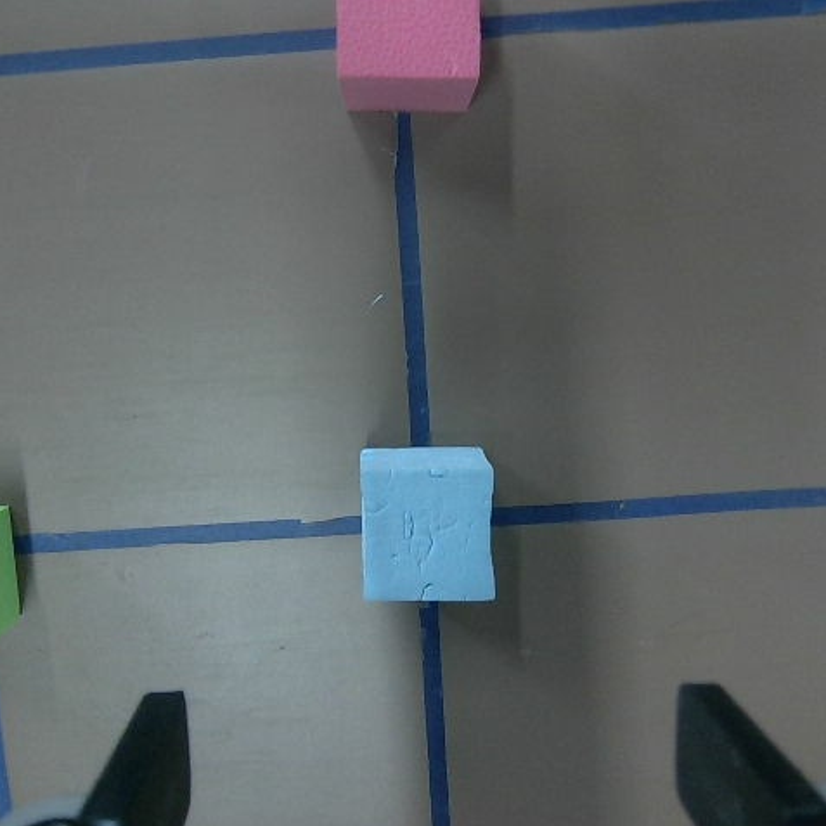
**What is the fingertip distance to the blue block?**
0.195 m.

